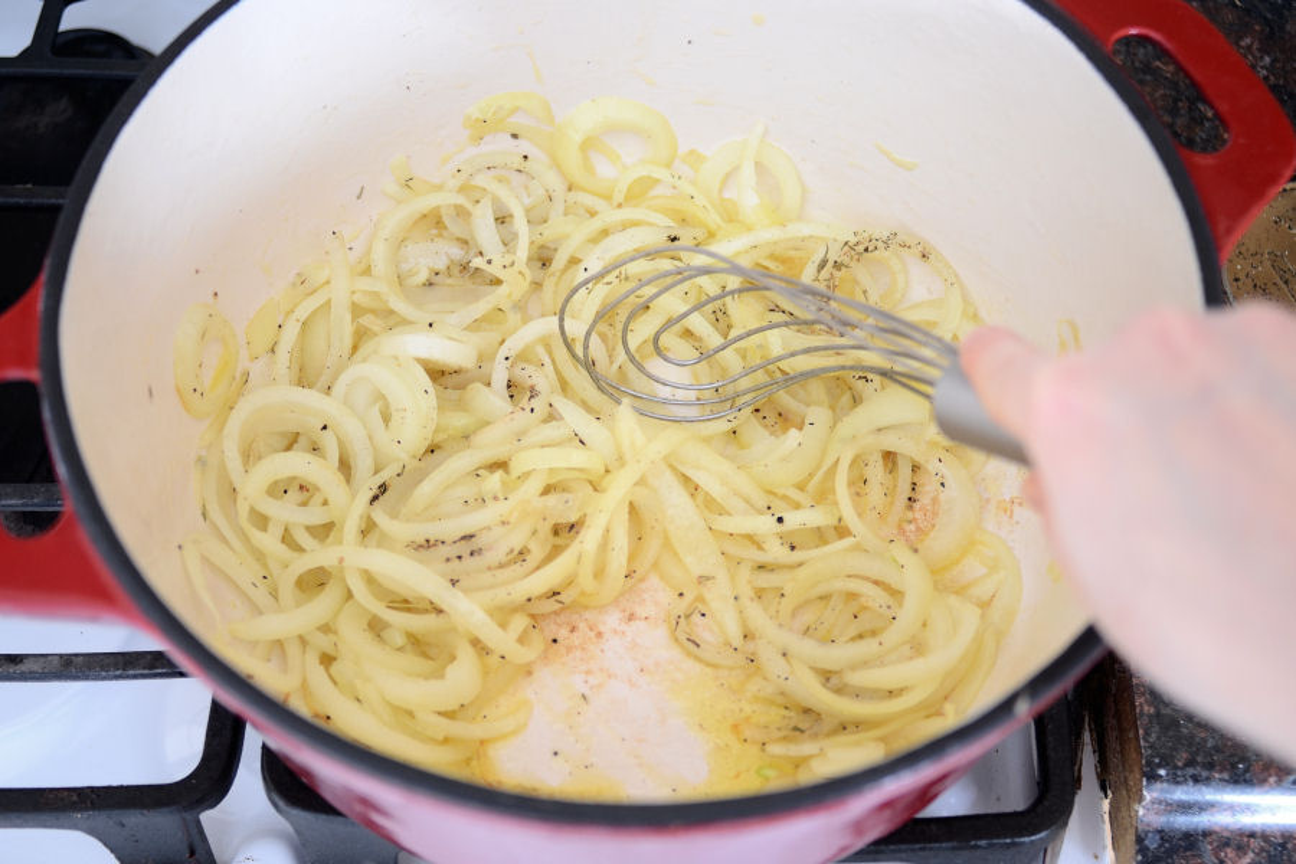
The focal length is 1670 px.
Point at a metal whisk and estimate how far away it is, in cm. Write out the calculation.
Pixel: (761, 378)
Edge pixels: (562, 304), (1020, 447)
Apparent size = sqrt((1020 - 562)**2 + (447 - 304)**2) = 480 px
True size ~ 13.7 cm
Depth = focal length * true size / apparent size = 1670 * 13.7 / 480 = 47.7 cm
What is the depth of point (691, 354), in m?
0.497
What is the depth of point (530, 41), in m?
0.502
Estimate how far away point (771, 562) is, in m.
0.451
